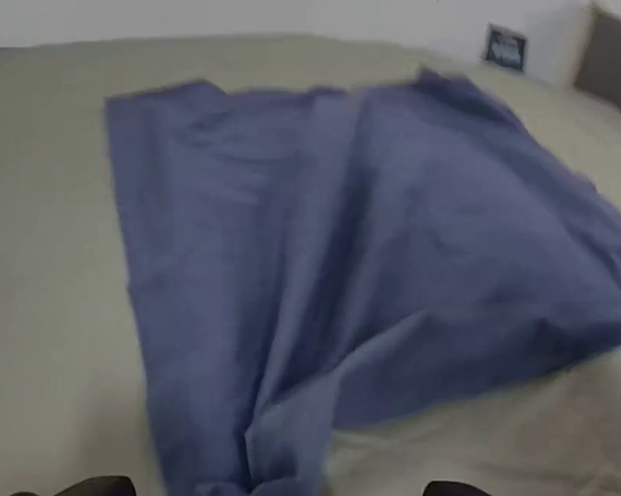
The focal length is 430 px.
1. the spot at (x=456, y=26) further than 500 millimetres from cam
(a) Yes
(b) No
(a) Yes
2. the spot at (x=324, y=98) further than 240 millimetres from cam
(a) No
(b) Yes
(b) Yes
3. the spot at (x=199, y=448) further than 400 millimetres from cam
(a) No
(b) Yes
(a) No
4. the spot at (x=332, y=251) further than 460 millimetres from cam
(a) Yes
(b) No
(b) No
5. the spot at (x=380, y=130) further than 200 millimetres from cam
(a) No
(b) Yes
(b) Yes
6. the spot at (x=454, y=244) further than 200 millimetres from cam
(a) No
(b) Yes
(b) Yes
